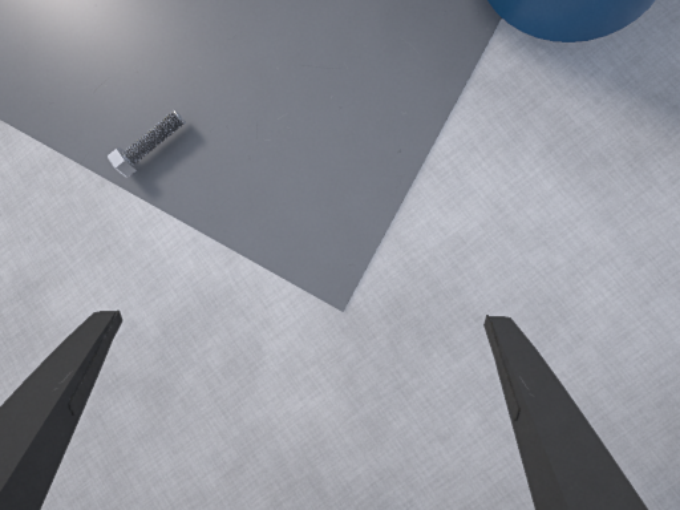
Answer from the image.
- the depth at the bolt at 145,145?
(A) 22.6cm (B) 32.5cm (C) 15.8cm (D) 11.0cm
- A
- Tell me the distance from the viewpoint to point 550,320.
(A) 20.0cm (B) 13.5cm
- A
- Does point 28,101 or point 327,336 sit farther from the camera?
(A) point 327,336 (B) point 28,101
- B
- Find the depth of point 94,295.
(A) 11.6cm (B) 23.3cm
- B
